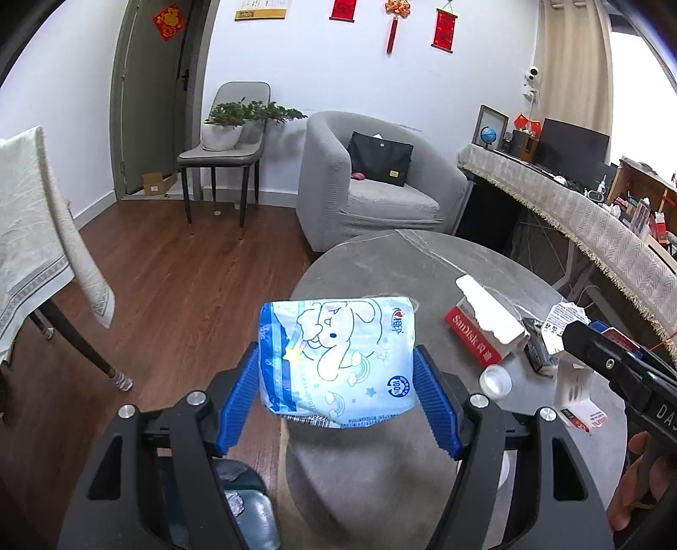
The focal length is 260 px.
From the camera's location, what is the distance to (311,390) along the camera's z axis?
0.359 ft

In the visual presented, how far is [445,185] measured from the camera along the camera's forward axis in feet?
3.548

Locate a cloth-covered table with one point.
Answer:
[38,237]

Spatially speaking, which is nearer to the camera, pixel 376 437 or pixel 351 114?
pixel 376 437

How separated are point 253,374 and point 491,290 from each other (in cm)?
32.2

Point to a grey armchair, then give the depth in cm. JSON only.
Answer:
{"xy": [372, 191], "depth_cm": 104.5}

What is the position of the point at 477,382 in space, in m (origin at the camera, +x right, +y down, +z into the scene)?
(0.122, 0.088, 0.187)

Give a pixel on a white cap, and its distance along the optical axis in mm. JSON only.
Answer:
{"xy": [496, 380], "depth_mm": 181}

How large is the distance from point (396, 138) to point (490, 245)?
3.150 feet

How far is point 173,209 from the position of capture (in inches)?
57.05

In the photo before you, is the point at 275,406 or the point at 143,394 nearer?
the point at 275,406

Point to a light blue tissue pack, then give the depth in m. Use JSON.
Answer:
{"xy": [337, 360], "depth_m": 0.116}

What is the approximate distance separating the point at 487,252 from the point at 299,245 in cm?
101.5

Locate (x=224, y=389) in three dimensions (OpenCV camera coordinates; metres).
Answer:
(-0.038, 0.037, 0.078)

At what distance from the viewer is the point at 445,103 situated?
124.0 cm

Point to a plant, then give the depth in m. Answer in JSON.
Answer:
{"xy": [224, 134], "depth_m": 1.044}

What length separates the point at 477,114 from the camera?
4.137 feet

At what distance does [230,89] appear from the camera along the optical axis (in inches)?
44.18

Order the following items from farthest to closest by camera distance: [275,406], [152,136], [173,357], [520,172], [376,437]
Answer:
[152,136], [520,172], [173,357], [376,437], [275,406]

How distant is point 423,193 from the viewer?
119.4 cm

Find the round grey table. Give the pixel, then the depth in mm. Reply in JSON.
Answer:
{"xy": [423, 258], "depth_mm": 339}

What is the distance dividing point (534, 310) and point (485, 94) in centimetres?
168.5

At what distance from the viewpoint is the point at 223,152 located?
1078 mm
